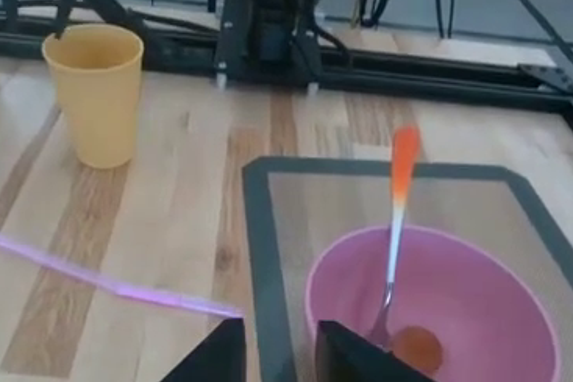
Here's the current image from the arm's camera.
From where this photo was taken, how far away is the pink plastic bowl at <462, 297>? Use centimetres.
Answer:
Approximately 35.1 cm.
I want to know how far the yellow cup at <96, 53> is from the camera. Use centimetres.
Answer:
Its depth is about 44.3 cm.
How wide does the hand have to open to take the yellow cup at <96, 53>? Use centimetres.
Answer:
Around 6.8 cm across.
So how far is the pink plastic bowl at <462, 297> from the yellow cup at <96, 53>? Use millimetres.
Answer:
It's about 361 mm.
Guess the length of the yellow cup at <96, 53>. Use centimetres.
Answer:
12.2 cm.
